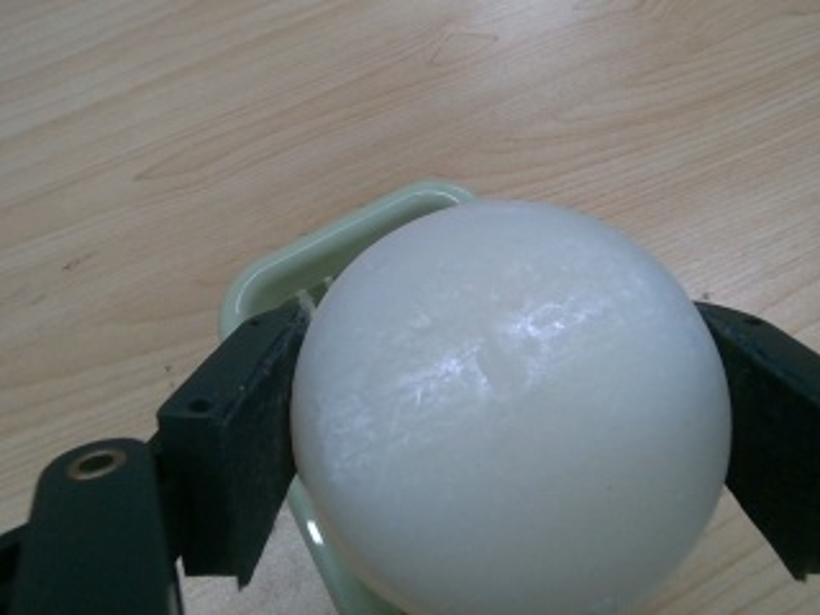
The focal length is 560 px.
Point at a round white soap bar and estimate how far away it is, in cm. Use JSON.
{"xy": [513, 413], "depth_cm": 6.9}
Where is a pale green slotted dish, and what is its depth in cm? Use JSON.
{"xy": [295, 270], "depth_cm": 16.0}
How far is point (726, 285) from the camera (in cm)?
18.5
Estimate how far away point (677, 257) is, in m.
0.19
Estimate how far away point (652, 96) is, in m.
0.22
